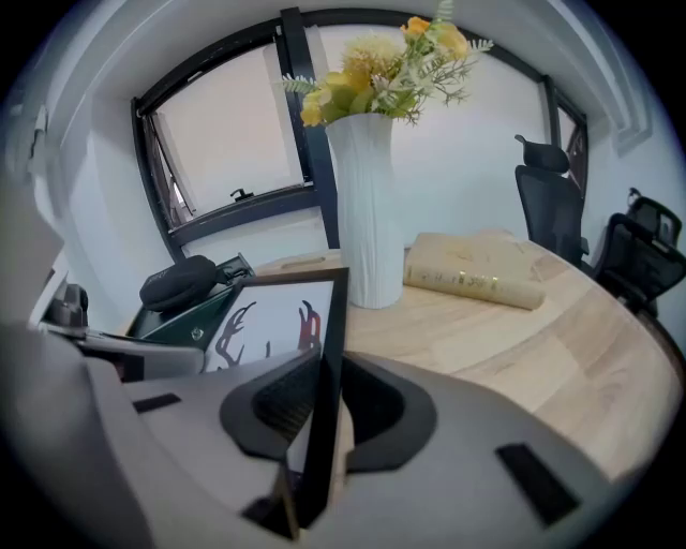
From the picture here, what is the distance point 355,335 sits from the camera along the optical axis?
194 mm

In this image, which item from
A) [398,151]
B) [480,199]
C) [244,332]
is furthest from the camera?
[480,199]

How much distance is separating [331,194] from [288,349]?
582 mm

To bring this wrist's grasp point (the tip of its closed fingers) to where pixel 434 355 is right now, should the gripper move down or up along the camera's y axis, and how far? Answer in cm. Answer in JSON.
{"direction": "down", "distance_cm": 3.5}

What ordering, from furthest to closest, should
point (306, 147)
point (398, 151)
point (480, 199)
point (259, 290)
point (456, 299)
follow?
point (480, 199), point (398, 151), point (306, 147), point (456, 299), point (259, 290)

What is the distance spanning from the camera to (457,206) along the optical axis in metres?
0.680

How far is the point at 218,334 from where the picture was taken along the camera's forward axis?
0.140m

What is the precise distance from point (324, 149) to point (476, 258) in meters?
0.572

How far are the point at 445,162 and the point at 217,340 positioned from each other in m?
0.962

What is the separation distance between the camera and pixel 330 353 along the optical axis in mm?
114

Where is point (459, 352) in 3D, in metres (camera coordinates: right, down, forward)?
(0.134, 0.086, 0.141)

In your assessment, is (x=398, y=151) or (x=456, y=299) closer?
(x=456, y=299)

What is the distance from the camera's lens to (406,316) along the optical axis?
0.200 m

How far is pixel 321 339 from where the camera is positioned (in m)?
0.124

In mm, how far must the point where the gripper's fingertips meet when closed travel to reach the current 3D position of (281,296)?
75

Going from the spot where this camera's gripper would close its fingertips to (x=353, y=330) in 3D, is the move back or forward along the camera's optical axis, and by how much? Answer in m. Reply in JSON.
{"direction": "forward", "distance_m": 0.093}

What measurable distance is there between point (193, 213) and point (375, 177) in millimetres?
1129

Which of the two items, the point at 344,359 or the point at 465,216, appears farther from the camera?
the point at 465,216

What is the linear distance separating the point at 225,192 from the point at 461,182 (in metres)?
1.231

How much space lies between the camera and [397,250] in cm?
19.1

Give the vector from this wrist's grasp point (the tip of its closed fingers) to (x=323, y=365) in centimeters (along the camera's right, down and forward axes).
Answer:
(-0.3, 1.4, 0.2)

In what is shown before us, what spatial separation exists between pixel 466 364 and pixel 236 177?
41.53 inches

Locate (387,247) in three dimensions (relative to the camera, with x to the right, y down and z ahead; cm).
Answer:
(6.0, -3.1, 18.2)

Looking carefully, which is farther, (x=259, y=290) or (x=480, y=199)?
(x=480, y=199)

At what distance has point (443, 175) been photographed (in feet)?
1.989

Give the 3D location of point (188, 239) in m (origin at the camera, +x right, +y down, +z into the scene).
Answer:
(-0.803, -0.185, 0.686)

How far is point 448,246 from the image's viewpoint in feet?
0.837
